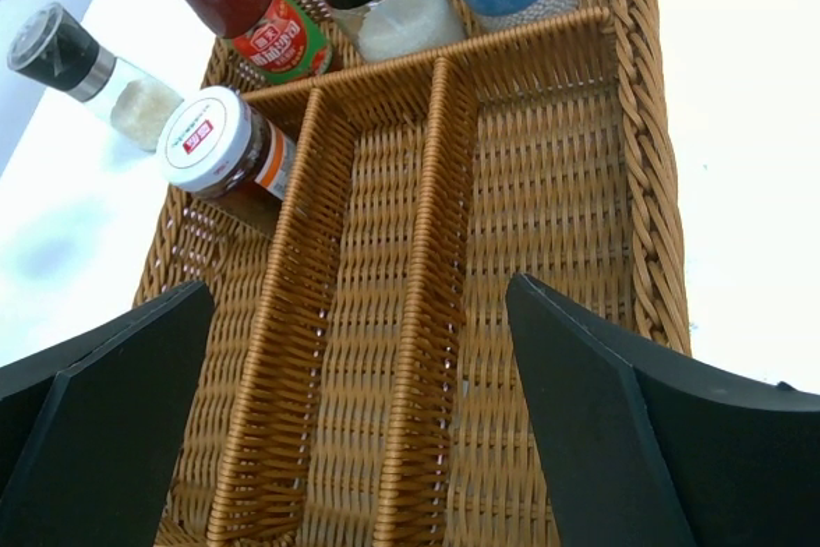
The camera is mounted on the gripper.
Prompt: I want to know the distance between the gripper fingertips and the round white-lidded jar at pixel (x=223, y=154).
Options: 344mm | 164mm | 723mm
Response: 164mm

Prompt: I want to know the distance between the gripper fingertips and the dark round cap at pixel (x=53, y=49).
Options: 646mm | 376mm | 1109mm | 1906mm
Response: 376mm

Prompt: I want to know the distance between the gripper fingertips and the brown wicker tray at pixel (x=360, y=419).
Options: 1083mm | 573mm | 303mm | 160mm
Response: 160mm

